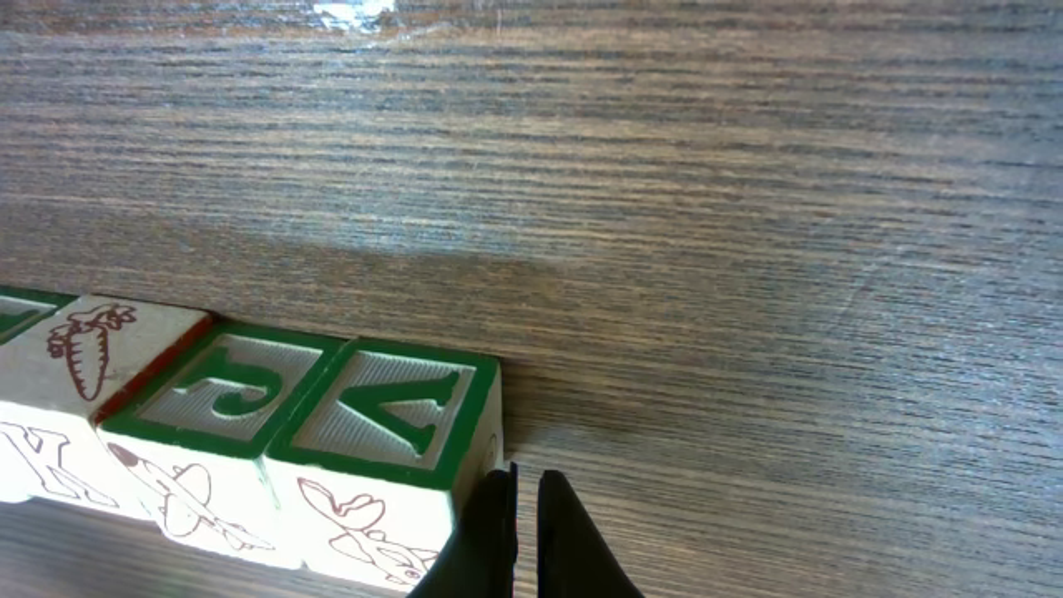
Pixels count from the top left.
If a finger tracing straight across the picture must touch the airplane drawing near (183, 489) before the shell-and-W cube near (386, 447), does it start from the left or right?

left

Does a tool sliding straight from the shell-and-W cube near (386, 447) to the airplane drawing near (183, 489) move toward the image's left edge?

yes

